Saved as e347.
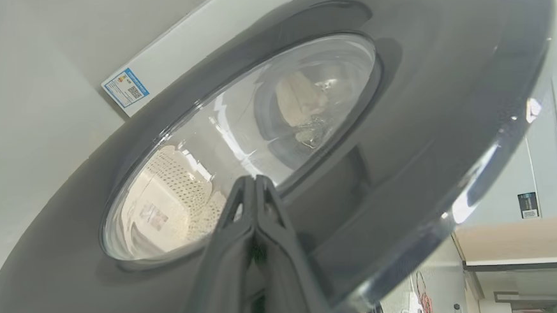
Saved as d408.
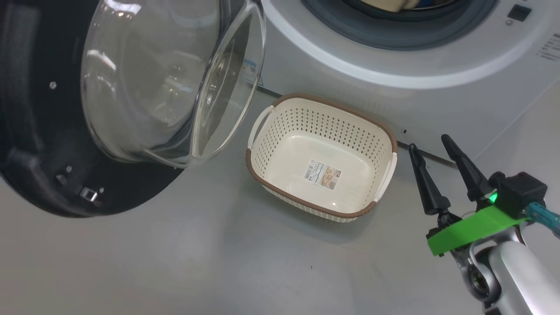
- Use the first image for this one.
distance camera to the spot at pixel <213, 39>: 50.7cm
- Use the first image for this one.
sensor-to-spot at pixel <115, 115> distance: 71.5cm
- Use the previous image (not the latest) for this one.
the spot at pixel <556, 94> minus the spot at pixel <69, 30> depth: -24.7cm
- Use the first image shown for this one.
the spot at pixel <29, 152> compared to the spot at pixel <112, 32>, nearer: The spot at pixel <29, 152>
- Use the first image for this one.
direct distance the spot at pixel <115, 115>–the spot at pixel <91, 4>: 30.2cm
